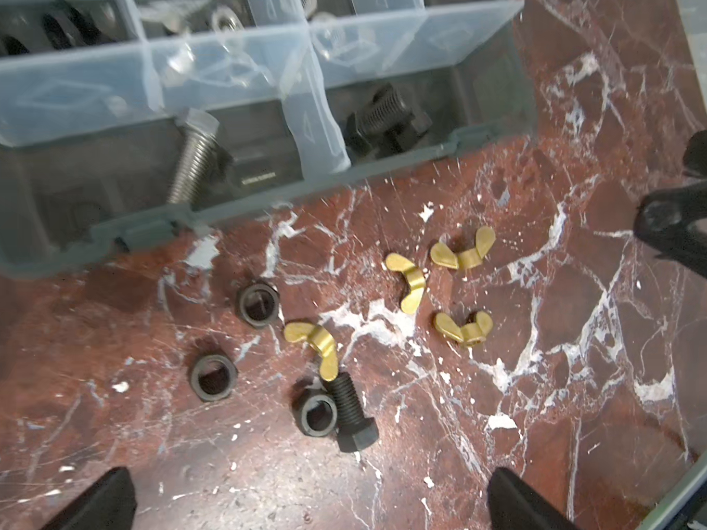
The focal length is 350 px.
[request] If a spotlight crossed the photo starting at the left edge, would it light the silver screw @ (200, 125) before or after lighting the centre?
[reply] Before
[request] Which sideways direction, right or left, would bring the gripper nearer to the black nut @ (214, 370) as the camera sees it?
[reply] Left
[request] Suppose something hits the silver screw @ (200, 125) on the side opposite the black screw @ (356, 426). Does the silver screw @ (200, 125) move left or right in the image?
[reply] Right
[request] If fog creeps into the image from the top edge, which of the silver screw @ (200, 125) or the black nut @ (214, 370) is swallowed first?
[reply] The silver screw
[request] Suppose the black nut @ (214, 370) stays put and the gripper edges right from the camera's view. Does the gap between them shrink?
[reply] No
